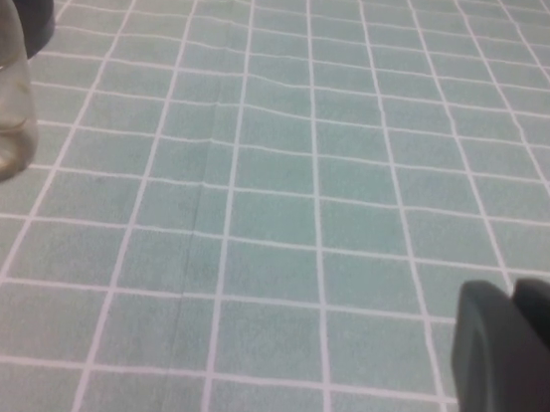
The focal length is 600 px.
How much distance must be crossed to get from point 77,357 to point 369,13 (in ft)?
1.371

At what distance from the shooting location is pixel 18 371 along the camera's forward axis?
9.48 inches

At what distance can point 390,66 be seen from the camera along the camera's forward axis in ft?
1.575

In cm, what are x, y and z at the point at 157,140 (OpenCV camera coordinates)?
(-7.1, -4.0, 36.8)

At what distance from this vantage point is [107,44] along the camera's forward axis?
1.466 feet

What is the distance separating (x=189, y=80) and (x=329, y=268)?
19.0 cm

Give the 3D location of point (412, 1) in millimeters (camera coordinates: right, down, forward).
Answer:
(132, -197, 587)

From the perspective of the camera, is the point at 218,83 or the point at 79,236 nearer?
the point at 79,236

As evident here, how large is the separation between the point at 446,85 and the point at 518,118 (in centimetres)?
6.0

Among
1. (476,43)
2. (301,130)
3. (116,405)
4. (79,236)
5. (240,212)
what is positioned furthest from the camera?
(476,43)

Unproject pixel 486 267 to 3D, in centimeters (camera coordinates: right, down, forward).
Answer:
(11.3, 3.3, 32.1)

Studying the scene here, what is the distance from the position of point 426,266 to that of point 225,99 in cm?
18.1

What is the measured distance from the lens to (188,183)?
341mm

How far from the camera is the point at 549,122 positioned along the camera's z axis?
1.462 ft

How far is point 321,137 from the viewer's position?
1.286ft

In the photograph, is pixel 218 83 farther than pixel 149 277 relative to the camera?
Yes

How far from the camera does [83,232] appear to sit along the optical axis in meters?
0.303

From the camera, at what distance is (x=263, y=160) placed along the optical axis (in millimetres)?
365

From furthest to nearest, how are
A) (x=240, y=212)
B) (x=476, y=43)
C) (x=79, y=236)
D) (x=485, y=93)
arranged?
1. (x=476, y=43)
2. (x=485, y=93)
3. (x=240, y=212)
4. (x=79, y=236)

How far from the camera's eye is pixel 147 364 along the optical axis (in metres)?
0.250

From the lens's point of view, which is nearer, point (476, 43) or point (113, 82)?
point (113, 82)

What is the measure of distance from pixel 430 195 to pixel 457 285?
0.233 ft
